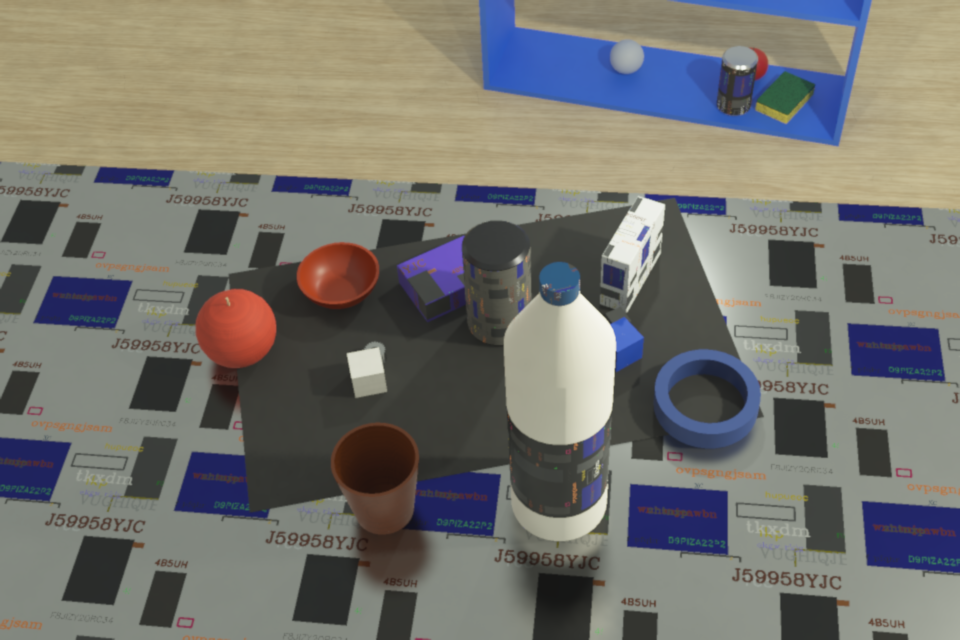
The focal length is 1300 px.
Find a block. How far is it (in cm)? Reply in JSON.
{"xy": [367, 372], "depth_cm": 126.5}
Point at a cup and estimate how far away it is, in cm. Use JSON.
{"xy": [375, 471], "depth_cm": 120.1}
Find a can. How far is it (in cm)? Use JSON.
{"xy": [495, 278], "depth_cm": 123.5}
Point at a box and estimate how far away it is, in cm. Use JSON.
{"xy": [631, 254], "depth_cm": 128.9}
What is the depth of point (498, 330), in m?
1.295
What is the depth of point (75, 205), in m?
1.477
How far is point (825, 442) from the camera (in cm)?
122.9
